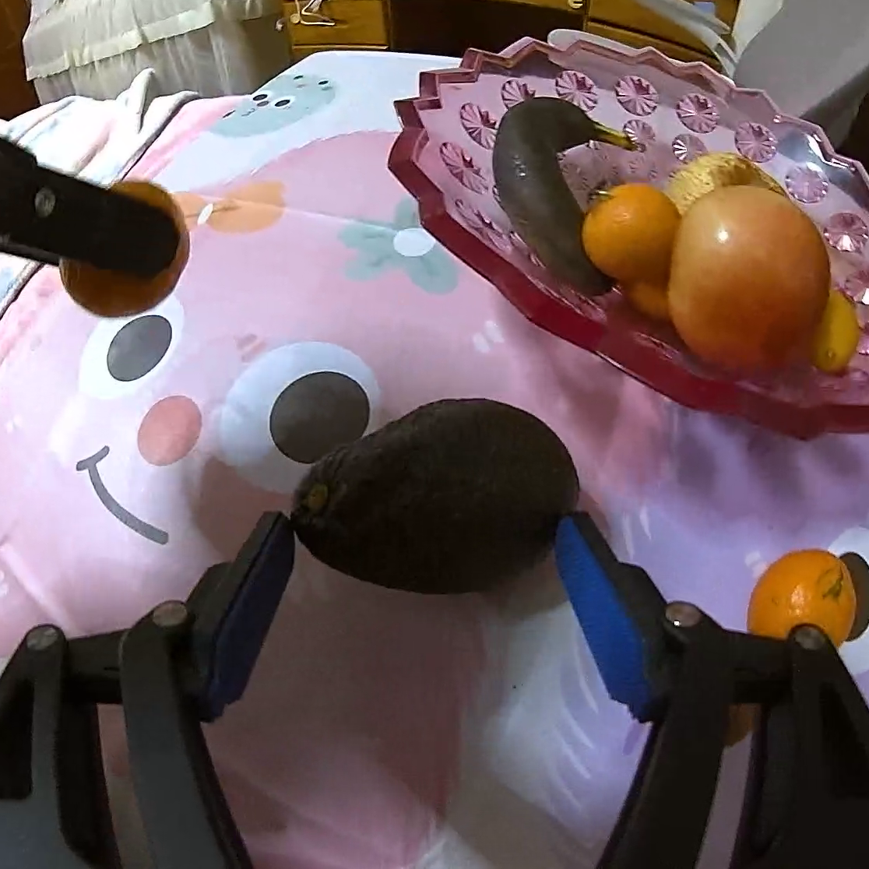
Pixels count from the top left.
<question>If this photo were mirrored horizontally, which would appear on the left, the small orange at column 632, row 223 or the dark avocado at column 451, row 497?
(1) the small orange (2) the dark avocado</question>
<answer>1</answer>
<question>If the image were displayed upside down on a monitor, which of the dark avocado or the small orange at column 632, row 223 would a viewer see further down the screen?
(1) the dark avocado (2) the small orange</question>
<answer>2</answer>
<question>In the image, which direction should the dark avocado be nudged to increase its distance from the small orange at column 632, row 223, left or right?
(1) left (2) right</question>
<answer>1</answer>
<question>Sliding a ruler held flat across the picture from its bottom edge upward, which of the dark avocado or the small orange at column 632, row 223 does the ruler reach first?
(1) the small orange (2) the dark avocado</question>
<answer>2</answer>
